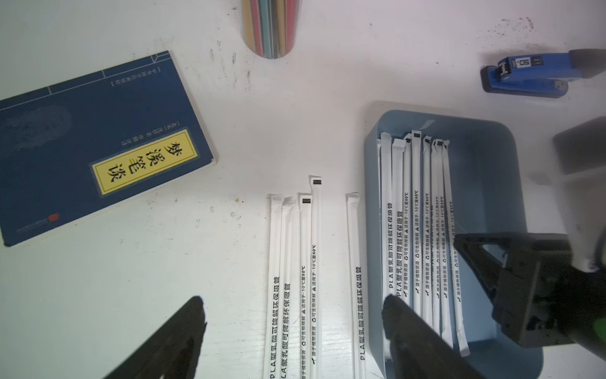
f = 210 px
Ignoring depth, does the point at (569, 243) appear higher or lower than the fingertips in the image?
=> higher
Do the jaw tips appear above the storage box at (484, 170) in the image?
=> no
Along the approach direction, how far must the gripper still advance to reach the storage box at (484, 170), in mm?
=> 202 millimeters
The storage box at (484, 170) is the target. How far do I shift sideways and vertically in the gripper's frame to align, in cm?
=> 25.0 centimeters right; 2.2 centimeters down
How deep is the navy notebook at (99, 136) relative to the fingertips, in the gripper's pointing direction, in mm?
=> 145 millimeters
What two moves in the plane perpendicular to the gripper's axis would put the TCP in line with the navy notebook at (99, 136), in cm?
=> 19.6 centimeters left; 3.6 centimeters up
